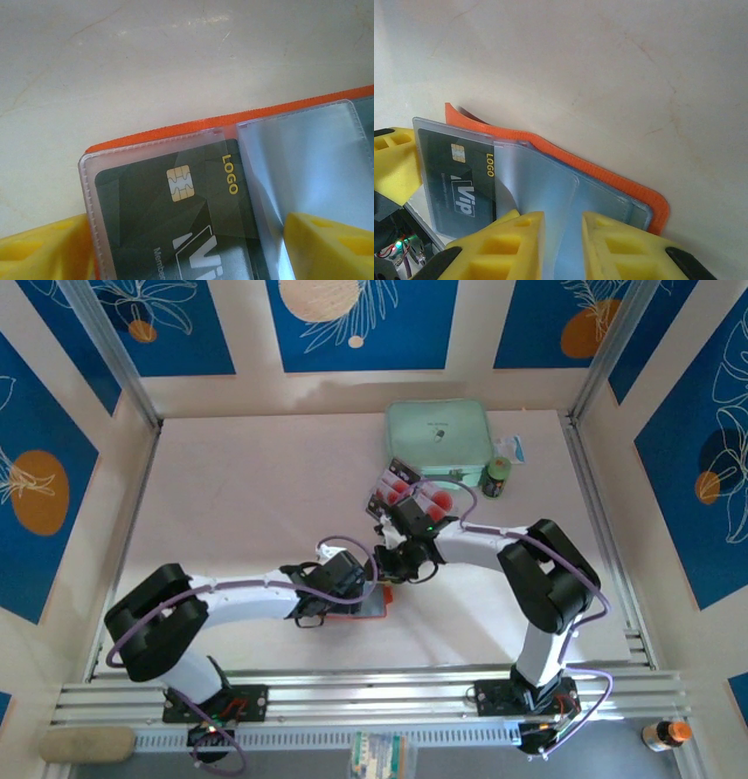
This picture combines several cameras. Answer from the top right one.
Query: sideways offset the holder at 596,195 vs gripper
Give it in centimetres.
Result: 1.4 cm right to line up with the holder at 596,195.
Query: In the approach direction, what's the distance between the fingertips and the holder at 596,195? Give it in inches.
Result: The holder at 596,195 is 0.4 in ahead.
